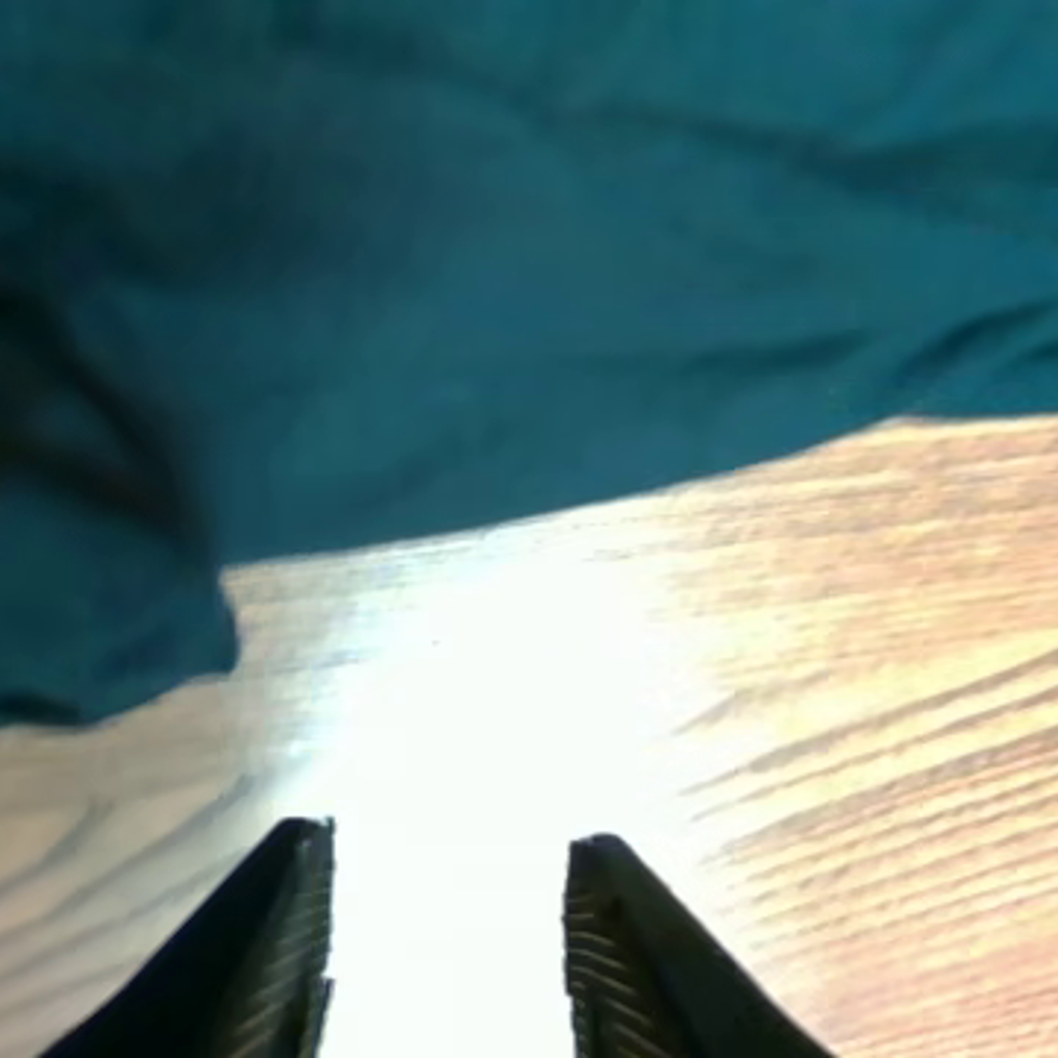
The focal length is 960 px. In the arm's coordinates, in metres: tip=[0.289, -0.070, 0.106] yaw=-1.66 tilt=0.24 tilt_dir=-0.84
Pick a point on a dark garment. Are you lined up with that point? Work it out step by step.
Dark garment: pixel (51, 304)
Where the gripper would land: (363, 537)
Gap right in the image: about -0.060 m
Gap up in the image: about 0.050 m
Image right, in the arm's axes = (cos(yaw), sin(yaw)) = (cos(-1.66), sin(-1.66)) = (-0.089, -0.996)
Image up, in the arm's axes = (-sin(yaw), cos(yaw)) = (0.996, -0.089)
Move = gap right * image right + gap up * image up = -0.060 * (-0.089, -0.996) + 0.050 * (0.996, -0.089) = (0.055, 0.055) m
New position = tip + move = (0.289, -0.070) + (0.055, 0.055) = (0.344, -0.015) m
Length of the move = sqrt(0.055^2 + 0.055^2) = 0.078 m
Lined up (within 0.02 m)? 0.078 >= 0.02, so no
